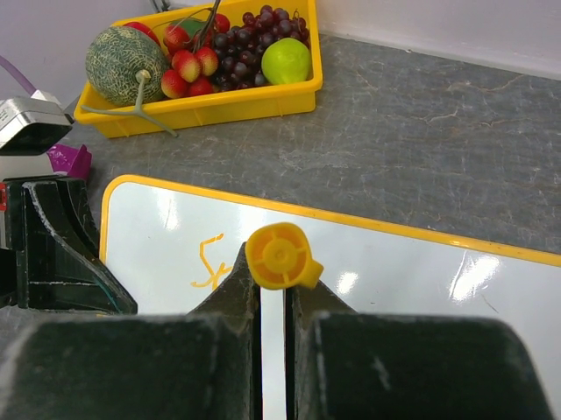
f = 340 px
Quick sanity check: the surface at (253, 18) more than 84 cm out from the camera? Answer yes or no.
No.
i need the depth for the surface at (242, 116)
51.3 cm.
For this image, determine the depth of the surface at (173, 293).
25.4 cm.
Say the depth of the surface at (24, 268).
25.4 cm.
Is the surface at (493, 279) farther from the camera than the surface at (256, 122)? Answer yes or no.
No.
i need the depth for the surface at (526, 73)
48.0 cm.
